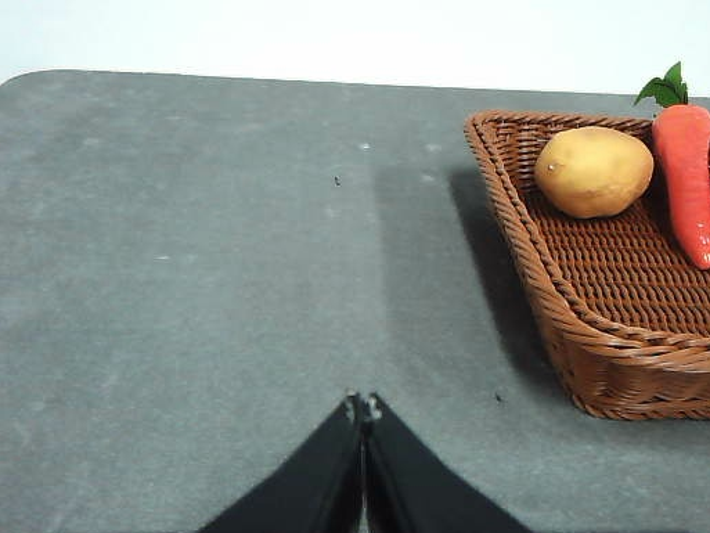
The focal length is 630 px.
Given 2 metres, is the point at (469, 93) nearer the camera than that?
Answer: yep
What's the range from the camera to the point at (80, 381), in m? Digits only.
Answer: 0.290
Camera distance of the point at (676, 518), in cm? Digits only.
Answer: 24.8
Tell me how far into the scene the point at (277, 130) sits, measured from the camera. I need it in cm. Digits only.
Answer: 58.4
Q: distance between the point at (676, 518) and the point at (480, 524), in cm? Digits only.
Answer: 21.5
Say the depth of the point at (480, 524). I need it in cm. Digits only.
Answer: 7.9
